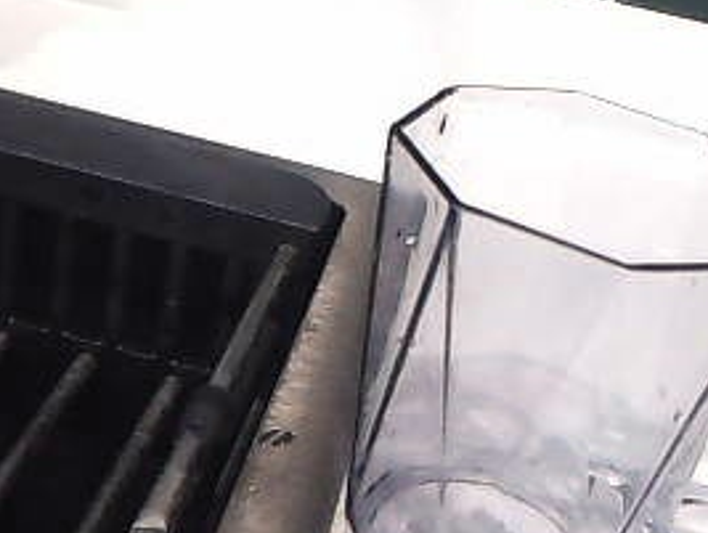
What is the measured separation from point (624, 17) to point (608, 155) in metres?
0.27

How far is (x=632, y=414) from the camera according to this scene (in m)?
0.22

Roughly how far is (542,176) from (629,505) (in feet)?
0.23

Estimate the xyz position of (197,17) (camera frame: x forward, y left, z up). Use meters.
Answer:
(0.539, 0.070, 0.112)

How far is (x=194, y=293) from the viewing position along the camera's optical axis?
16.22 inches

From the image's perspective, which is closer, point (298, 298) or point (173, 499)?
point (173, 499)

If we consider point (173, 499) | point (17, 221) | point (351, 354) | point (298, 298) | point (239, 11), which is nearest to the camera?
point (173, 499)

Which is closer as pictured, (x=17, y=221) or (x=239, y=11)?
(x=17, y=221)

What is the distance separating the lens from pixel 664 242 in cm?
25.6

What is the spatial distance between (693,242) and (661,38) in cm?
28.0

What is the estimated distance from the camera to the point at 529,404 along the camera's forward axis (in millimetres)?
227

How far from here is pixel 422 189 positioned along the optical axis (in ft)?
0.71

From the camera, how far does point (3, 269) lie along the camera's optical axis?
42.2 centimetres

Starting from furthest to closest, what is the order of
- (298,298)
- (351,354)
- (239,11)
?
(239,11) → (298,298) → (351,354)

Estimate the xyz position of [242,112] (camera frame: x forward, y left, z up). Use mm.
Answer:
(483, 45, 62)

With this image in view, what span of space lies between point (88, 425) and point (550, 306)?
0.22m

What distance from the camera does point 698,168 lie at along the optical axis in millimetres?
251

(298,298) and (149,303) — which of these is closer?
(298,298)

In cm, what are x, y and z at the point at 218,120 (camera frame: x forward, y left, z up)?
(47.3, 5.3, 5.8)

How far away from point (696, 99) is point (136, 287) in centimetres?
25.8

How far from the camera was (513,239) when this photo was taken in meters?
0.21

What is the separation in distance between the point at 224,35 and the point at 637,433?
1.183 feet

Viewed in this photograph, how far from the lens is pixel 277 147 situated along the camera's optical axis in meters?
0.46
